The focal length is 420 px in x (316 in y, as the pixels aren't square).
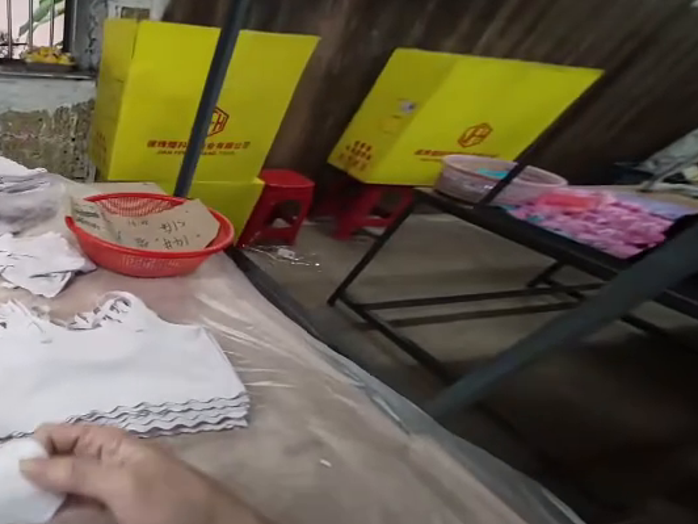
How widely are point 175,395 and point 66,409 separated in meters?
0.123

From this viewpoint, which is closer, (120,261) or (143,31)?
(120,261)

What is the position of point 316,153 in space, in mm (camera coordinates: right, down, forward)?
(-157, -800, 2687)

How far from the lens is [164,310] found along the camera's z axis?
642 mm

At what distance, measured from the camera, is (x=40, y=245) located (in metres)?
0.612

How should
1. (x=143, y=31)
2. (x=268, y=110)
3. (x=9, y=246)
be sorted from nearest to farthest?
(x=9, y=246), (x=143, y=31), (x=268, y=110)

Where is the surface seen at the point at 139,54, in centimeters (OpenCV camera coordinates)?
(-58.6, -89.8, 128.8)

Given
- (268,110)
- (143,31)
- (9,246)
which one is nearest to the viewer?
(9,246)

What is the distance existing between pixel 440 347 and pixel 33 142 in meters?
1.953

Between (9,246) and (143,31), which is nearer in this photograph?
(9,246)

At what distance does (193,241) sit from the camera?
2.631 feet

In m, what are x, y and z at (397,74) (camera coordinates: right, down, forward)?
(0.168, -1.066, 2.295)

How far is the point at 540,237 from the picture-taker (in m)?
1.645

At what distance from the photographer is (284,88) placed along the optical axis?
175.4 cm

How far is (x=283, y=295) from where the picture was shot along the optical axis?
0.798m

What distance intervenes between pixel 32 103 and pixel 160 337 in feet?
5.898

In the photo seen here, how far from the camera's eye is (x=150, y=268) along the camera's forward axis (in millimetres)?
722

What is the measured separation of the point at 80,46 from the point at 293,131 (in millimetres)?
1238

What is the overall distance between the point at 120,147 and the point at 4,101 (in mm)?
687

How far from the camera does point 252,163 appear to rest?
6.205 feet

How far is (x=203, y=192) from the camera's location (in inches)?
68.98

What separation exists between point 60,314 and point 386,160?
221.6 cm
